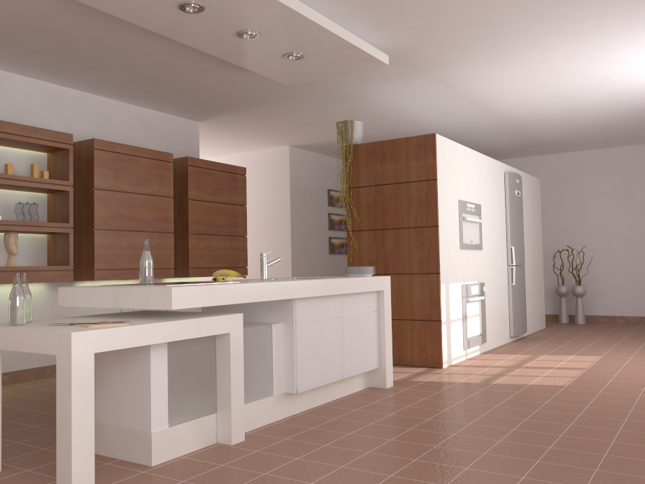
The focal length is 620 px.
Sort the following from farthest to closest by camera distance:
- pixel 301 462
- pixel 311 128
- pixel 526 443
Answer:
1. pixel 311 128
2. pixel 526 443
3. pixel 301 462

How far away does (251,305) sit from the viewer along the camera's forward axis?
12.4 feet

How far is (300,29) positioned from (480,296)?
3.37 metres

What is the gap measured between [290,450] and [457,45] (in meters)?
3.17

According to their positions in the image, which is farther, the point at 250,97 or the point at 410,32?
the point at 250,97

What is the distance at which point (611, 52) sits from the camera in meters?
4.83

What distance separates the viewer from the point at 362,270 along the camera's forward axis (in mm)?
4373

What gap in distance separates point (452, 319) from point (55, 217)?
3.48 m

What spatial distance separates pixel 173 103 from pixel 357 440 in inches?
161

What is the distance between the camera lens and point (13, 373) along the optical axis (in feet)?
16.1

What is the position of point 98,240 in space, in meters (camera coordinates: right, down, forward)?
(-1.89, -0.01, 5.21)

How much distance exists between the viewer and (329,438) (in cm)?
316

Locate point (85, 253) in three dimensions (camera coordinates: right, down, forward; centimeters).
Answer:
(-200, 10, 523)

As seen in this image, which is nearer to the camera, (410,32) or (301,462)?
(301,462)

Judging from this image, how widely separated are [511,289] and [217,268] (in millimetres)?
3230

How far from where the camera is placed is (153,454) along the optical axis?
2.78 m

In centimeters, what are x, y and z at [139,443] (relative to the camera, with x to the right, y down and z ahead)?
(-83, 92, 281)

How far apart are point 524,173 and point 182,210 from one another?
13.9ft

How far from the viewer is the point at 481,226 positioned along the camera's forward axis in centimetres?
621

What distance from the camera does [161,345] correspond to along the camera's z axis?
2848 mm

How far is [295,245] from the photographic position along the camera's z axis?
8289mm

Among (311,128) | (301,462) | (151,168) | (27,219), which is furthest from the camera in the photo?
(311,128)

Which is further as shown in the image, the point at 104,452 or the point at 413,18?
the point at 413,18
